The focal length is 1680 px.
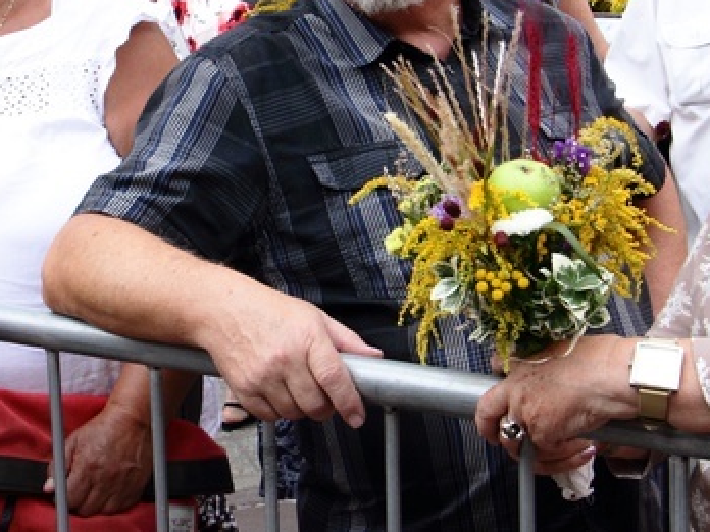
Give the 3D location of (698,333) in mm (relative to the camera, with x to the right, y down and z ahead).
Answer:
(453, 88, 2258)

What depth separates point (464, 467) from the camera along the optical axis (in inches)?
95.9

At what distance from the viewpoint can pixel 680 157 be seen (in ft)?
14.4

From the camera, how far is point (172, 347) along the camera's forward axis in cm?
238

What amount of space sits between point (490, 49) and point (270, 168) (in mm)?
512

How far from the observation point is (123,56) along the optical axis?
9.96ft

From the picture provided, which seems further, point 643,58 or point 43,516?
point 643,58

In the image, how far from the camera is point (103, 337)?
2.44 meters

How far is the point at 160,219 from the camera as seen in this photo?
8.13ft

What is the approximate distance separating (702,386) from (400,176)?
1.82 ft

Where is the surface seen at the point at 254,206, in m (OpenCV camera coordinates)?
(-0.15, -0.09, 2.53)

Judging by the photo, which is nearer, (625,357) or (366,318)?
(625,357)

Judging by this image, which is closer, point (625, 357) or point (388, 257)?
point (625, 357)

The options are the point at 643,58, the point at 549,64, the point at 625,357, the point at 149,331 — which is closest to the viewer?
the point at 625,357

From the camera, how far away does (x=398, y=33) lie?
2706mm

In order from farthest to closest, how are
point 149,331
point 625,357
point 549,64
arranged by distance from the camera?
point 549,64 > point 149,331 > point 625,357

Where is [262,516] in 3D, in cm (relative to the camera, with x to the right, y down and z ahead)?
(-30, 80, 542)

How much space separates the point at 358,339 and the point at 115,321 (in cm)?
39

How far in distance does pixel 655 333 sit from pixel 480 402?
43 centimetres

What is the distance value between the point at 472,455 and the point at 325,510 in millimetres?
304

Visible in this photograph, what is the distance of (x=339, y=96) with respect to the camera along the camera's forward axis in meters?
2.57

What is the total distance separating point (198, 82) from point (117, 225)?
0.27m

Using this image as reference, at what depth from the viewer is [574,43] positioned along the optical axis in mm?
2781
